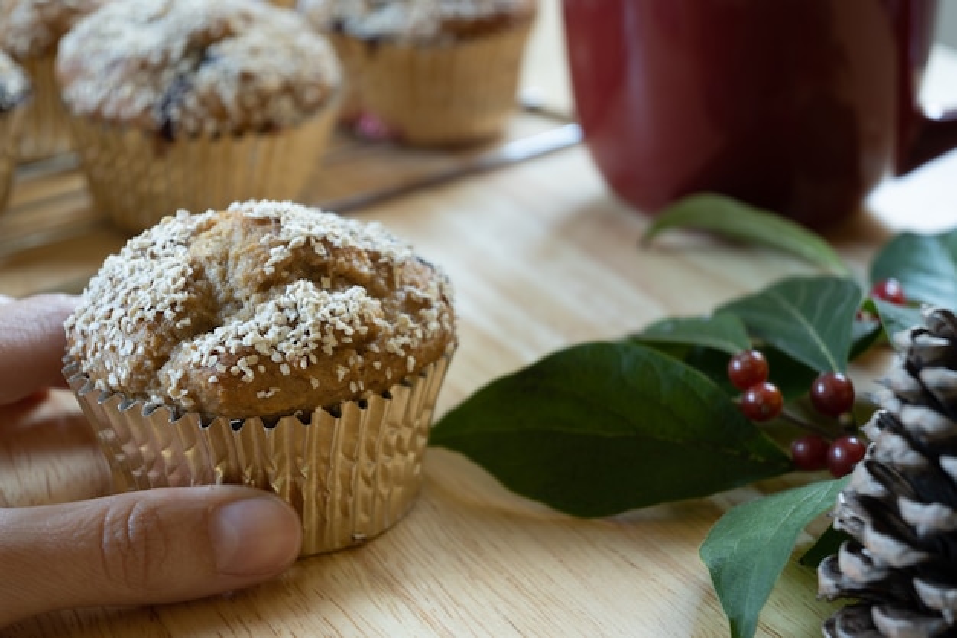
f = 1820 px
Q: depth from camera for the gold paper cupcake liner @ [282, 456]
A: roughly 32.0 centimetres
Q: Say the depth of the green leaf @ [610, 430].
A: roughly 33.9 centimetres
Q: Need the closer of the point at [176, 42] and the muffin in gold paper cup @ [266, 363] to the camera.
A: the muffin in gold paper cup @ [266, 363]
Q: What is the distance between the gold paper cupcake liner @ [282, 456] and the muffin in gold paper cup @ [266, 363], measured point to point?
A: roughly 1.7 centimetres
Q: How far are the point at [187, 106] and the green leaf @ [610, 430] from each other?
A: roughly 15.5 centimetres
